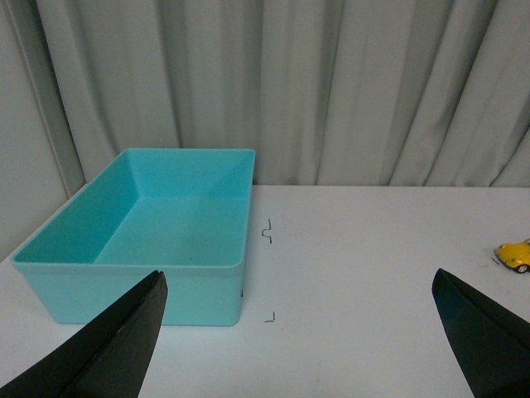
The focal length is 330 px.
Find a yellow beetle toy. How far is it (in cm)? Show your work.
Location: (514, 254)
Edge pixels: (512, 243), (512, 269)
Size in the image = 269 - 243 = 26 px
True size ≈ 3.9 cm
Depth = focal length · true size / size in the image = 330 · 3.9 / 26 = 49.5 cm
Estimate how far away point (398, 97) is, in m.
0.58
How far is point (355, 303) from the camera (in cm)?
42.6
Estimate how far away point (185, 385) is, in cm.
32.8
